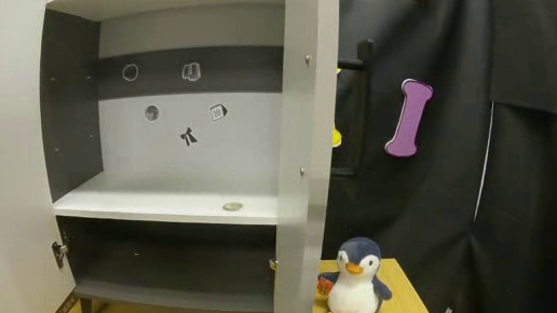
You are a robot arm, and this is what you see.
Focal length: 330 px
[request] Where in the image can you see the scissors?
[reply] not in this picture
